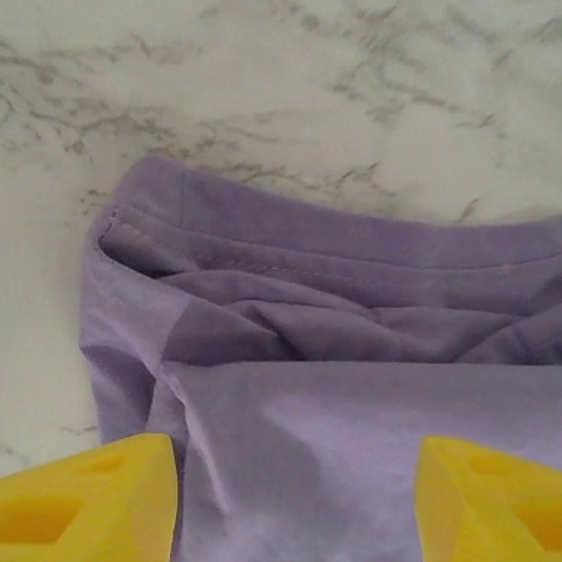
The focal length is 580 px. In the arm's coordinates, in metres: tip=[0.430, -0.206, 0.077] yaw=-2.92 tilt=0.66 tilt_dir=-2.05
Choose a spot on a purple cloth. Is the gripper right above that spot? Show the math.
Purple cloth: at (298, 339)
Where the gripper would land: (220, 412)
Error right in the image ~ 0.025 m
Error up in the image ~ 0.014 m
Image right, in the arm's axes = (cos(yaw), sin(yaw)) = (cos(-2.92), sin(-2.92)) = (-0.976, -0.220)
Image up, in the arm's axes = (-sin(yaw), cos(yaw)) = (0.220, -0.976)
Move = error right * image right + error up * image up = 0.025 * (-0.976, -0.220) + 0.014 * (0.220, -0.976) = (-0.021, -0.019) m
New position = tip + move = (0.430, -0.206) + (-0.021, -0.019) = (0.409, -0.225) m
Length of the move = sqrt((-0.021)**2 + (-0.019)**2) = 0.028 m
Lined up (within 0.02 m)? 0.028 >= 0.02, so no
